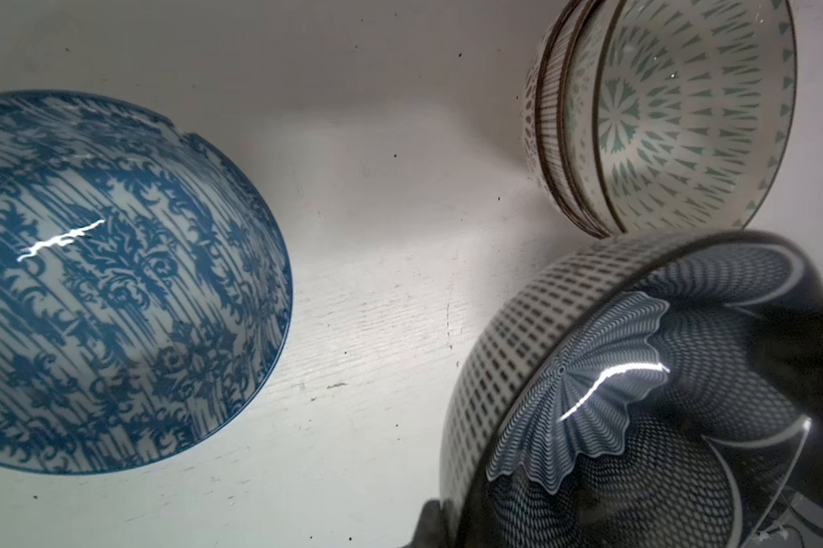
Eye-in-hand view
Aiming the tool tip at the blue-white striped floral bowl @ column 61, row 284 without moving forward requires 15.8 centimeters to the left and 0.6 centimeters up.
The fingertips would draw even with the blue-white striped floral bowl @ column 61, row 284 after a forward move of 8.9 centimeters.
